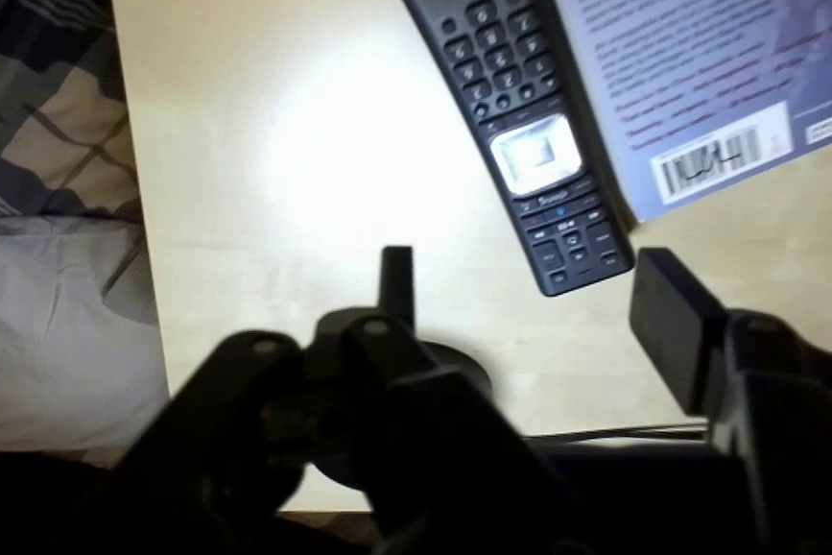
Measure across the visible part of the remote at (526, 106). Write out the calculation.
Physical size ~ 4.8 cm
Edge pixels: (469, 129), (581, 84)
Apparent size = sqrt((581 - 469)**2 + (129 - 84)**2) = 121 px
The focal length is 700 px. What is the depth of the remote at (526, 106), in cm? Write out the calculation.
Distance from the camera = focal length * physical size / apparent size = 700 * 4.8 / 121 = 27.8 cm
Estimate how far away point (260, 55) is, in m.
0.300
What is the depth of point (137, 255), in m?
0.872
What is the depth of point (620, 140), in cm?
29.0
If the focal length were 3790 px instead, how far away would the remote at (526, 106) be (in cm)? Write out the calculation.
Distance from the camera = focal length * physical size / apparent size = 3790 * 4.8 / 121 = 150.3 cm
